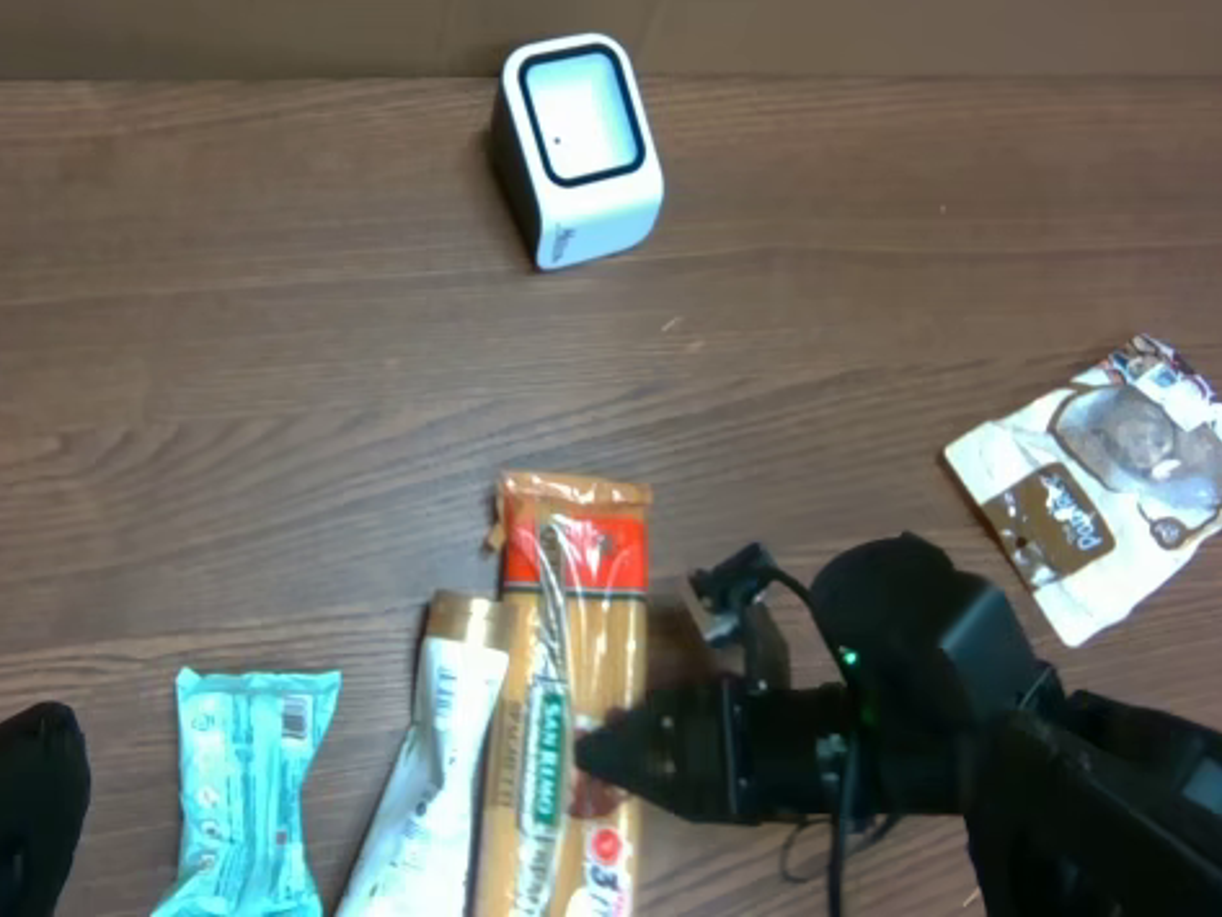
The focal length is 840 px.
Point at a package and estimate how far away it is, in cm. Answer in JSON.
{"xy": [1109, 476], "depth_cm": 58.3}
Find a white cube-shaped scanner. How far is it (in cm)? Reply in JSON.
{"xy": [574, 156], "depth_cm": 53.0}
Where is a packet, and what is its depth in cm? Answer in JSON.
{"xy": [254, 719], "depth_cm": 43.9}
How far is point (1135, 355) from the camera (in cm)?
62.1
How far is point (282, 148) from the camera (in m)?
0.576
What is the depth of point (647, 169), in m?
0.543
